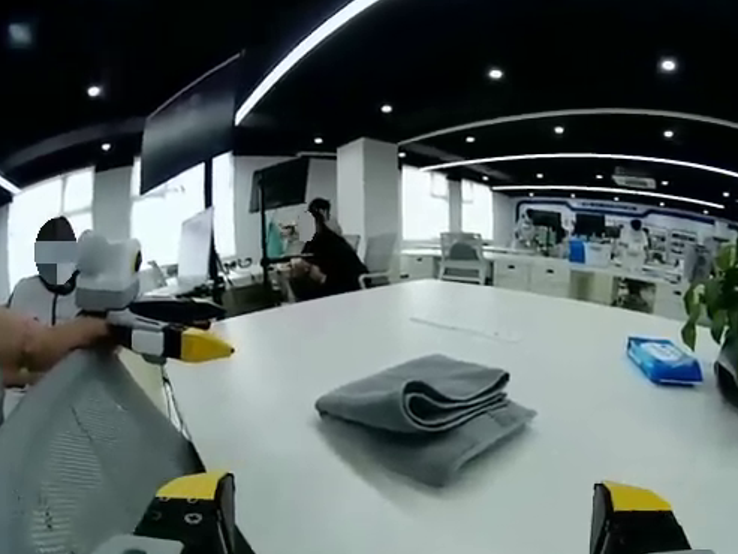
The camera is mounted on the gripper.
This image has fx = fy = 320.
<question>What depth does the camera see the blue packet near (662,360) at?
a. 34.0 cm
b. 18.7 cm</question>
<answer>a</answer>
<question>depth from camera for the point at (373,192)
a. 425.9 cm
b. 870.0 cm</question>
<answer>a</answer>
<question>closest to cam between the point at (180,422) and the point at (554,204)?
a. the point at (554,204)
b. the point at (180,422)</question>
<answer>b</answer>
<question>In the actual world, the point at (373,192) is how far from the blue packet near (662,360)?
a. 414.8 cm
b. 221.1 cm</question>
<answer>a</answer>
